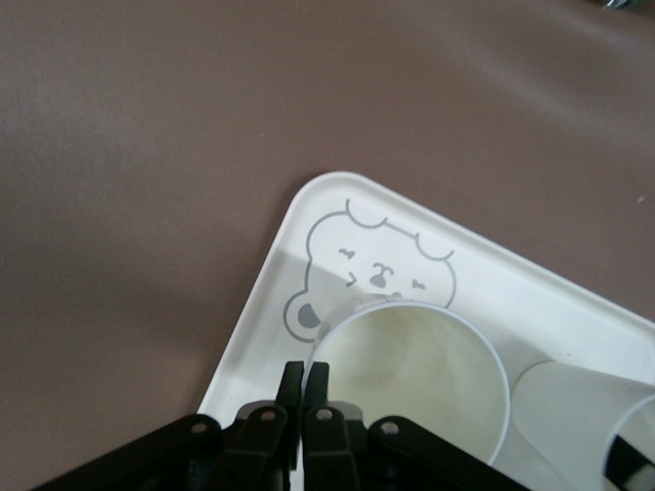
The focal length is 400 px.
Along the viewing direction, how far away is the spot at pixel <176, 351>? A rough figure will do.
about 0.23 m
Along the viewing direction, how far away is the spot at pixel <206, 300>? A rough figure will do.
about 0.23 m
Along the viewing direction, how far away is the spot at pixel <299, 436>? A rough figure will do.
about 0.13 m
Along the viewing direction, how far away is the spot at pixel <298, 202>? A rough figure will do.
about 0.23 m
